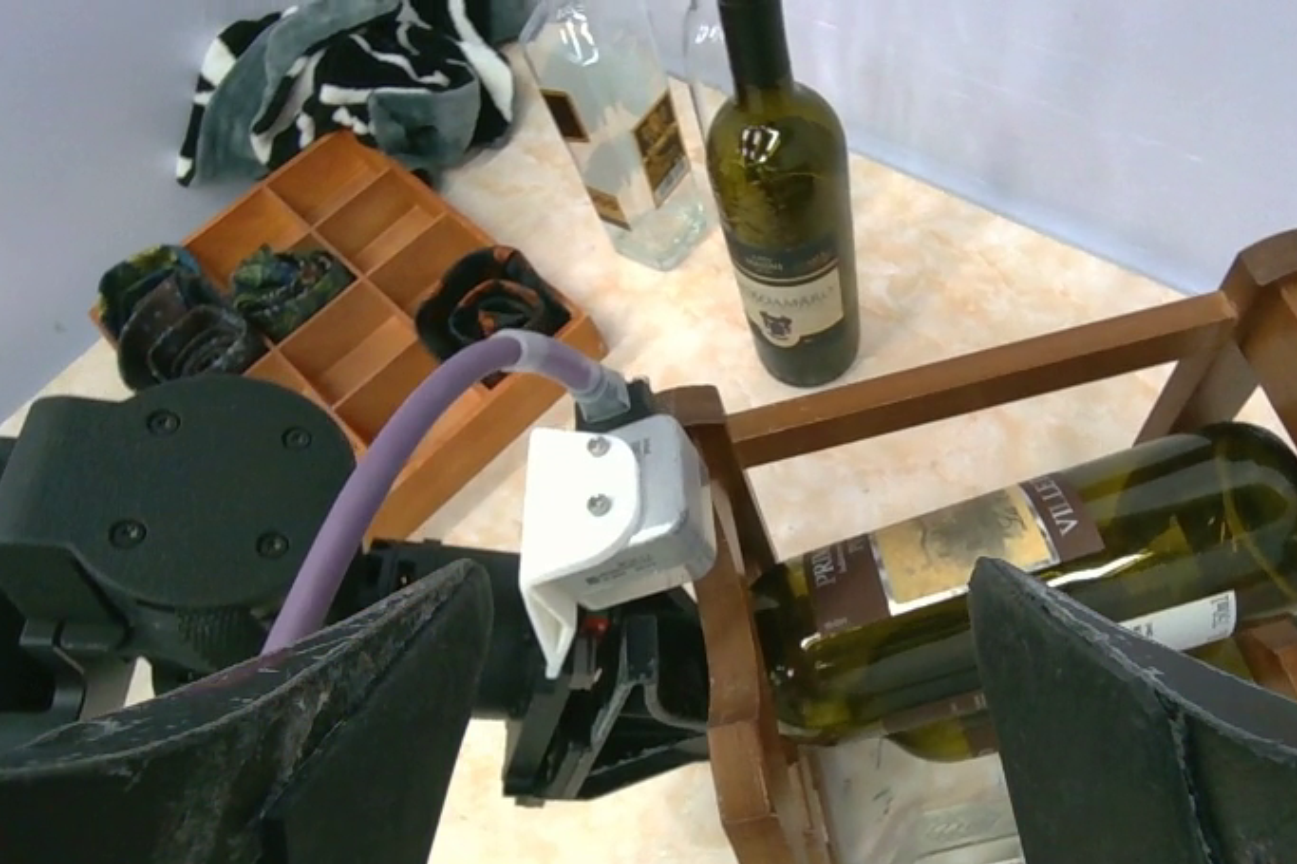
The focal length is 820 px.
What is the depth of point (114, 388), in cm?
68.1
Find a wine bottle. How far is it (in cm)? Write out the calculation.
Location: (777, 141)
Edge pixels: (715, 197), (847, 187)
Size in the image = √((847 − 715)² + (197 − 187)²) = 132 px
True size ≈ 7.1 cm
Distance from the camera = focal length × true size ÷ size in the image = 820 × 7.1 ÷ 132 = 44.1 cm
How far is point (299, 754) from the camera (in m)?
0.084
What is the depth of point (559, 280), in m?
0.658
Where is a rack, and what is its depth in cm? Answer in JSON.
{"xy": [1263, 337], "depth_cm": 27.6}
